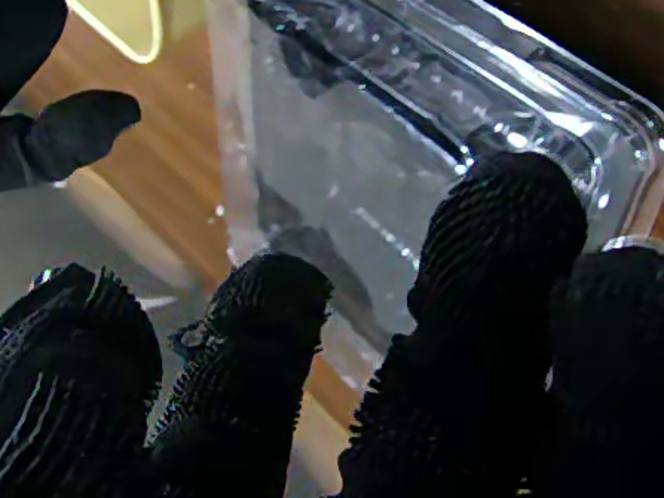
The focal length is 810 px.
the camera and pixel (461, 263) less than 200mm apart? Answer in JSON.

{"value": true}

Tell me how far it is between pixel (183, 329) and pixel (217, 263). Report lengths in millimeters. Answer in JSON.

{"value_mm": 49}

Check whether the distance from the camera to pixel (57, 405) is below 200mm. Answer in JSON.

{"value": true}

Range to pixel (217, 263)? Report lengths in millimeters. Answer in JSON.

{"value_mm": 510}

